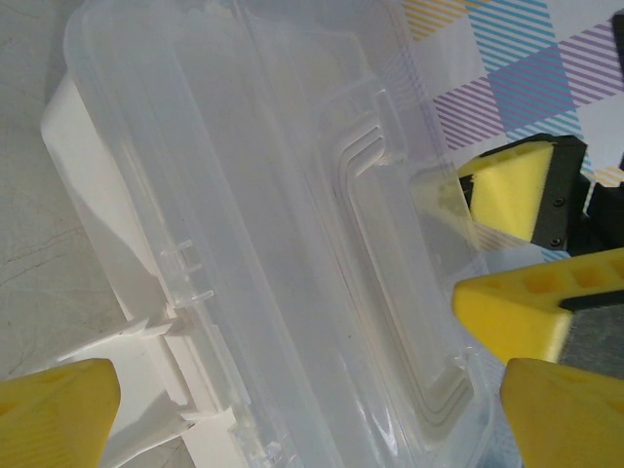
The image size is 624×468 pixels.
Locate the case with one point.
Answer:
(273,214)

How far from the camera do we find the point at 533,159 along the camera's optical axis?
20.1 cm

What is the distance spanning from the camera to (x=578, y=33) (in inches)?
18.81

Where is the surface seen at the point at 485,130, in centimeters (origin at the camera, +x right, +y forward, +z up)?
(26.9, 57.3, 15.8)

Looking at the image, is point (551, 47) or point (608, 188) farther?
point (551, 47)

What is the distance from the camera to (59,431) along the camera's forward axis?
7.3 centimetres

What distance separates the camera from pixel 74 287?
0.563ft

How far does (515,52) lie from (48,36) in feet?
1.816

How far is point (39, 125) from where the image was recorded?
174 mm

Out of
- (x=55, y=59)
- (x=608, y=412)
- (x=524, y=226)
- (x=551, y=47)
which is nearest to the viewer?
(x=608, y=412)

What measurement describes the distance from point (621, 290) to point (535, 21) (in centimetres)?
53.5

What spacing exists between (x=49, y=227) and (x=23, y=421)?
129 millimetres

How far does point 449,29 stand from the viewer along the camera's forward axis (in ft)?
1.820

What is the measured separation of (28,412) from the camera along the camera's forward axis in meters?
0.066

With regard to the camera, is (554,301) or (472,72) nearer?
(554,301)

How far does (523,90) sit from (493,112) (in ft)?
0.150

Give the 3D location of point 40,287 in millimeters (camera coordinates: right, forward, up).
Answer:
(-114, 162, -22)

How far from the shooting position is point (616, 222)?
0.182 m
